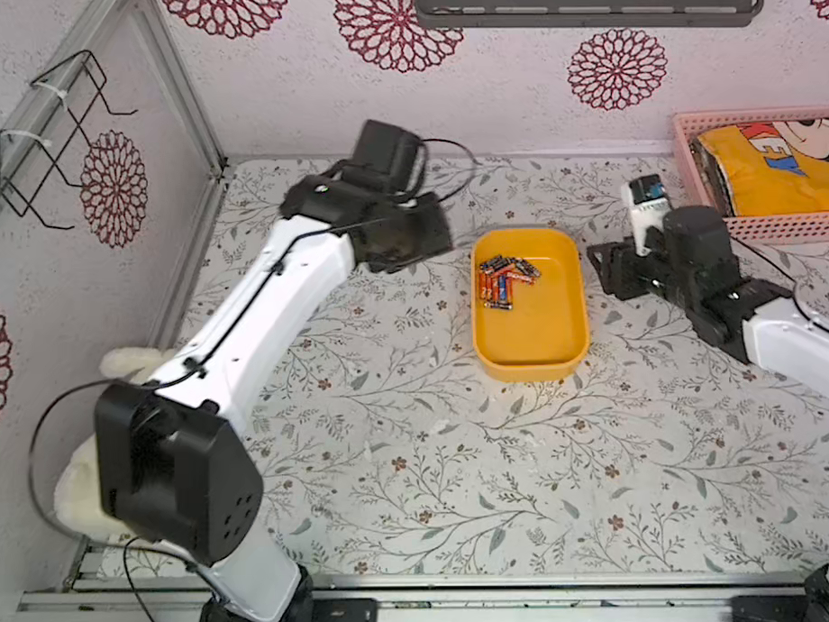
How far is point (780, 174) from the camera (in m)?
1.090
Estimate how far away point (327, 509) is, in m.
0.849
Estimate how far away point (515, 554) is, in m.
0.815
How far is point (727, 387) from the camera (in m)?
0.958
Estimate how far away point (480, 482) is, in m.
0.871
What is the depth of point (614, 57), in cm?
113.5
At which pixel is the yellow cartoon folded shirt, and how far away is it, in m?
(794, 167), 1.122 m
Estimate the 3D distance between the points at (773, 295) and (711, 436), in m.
0.332
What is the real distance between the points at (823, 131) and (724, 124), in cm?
16.9
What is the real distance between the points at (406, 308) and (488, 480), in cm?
29.4
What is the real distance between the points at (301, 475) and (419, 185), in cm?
43.9
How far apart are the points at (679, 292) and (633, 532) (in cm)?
32.0
